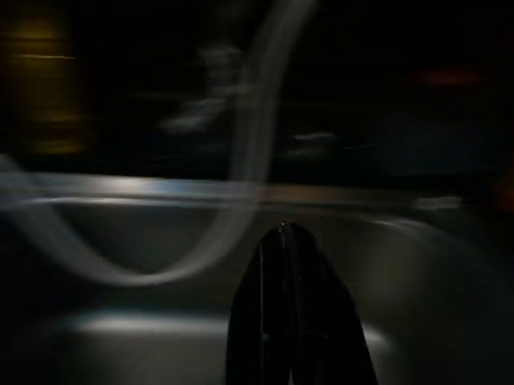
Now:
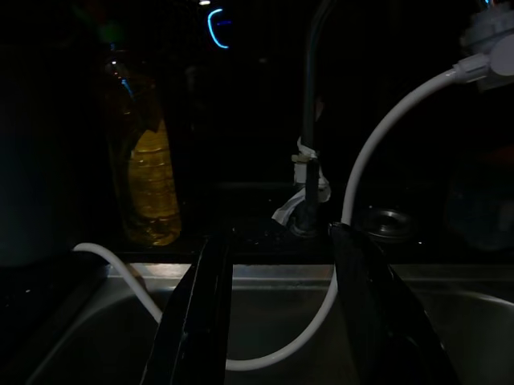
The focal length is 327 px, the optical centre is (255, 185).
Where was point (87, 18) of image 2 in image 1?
out of view
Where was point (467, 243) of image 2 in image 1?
[376, 171]
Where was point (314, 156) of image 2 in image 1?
[223, 61]
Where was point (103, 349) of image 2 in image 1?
out of view
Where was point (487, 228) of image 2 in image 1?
[395, 156]
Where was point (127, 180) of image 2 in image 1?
[10, 73]
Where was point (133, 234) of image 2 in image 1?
[25, 140]
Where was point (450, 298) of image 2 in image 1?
[347, 221]
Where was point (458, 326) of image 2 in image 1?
[352, 247]
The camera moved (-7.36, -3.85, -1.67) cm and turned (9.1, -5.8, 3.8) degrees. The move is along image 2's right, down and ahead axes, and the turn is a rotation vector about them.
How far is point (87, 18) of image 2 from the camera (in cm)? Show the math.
Match in image 1: out of view, so can't triangulate
Depth ≈ 34.2 cm
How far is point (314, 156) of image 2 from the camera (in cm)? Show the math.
Match in image 1: (223, 61)
Lens distortion: small
Corrected for the turn = (223, 61) rotated by (-9.1, 5.8, -3.8) degrees = (251, 119)
Shift in x = 251 - 314 = -63 px
Pixels from centre = 251 - 255 = -4 px
Depth = (focal length · move right - pixels from centre · move ahead) / shift = (327 · (-7.36) - (-4) · (-1.67)) / (-63) = (-2406.72 - 6.68) / (-63) = -2413.4 / (-63) = 38.3 cm
